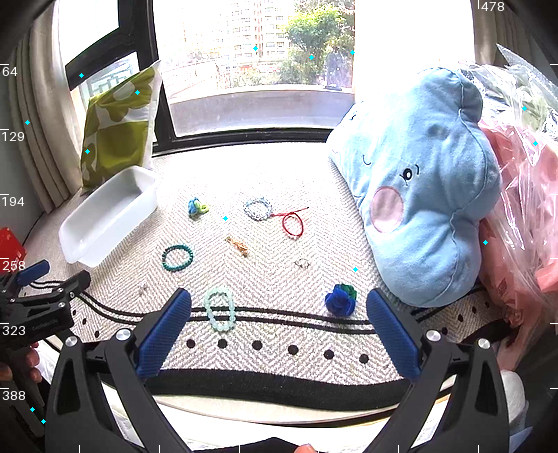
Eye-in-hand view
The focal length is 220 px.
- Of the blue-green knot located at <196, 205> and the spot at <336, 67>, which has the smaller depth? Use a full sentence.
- Of the blue-green knot located at <196, 205> and the spot at <336, 67>, nearest the camera position is the blue-green knot located at <196, 205>.
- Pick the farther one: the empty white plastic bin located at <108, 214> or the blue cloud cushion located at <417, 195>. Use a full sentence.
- Of the two, the empty white plastic bin located at <108, 214> and the blue cloud cushion located at <417, 195>, the farther is the empty white plastic bin.
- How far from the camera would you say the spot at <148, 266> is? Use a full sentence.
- The camera sees the spot at <148, 266> at a depth of 341 mm.
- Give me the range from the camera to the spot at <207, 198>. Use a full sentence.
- The distance between the lens and the spot at <207, 198> is 464 mm.
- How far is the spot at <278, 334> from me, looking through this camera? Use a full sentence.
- The spot at <278, 334> sits 264 mm from the camera.
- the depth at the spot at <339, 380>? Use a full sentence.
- In camera coordinates, the spot at <339, 380> has a depth of 215 mm.
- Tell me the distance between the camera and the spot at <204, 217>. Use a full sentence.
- From the viewpoint of this photo, the spot at <204, 217> is 422 mm away.
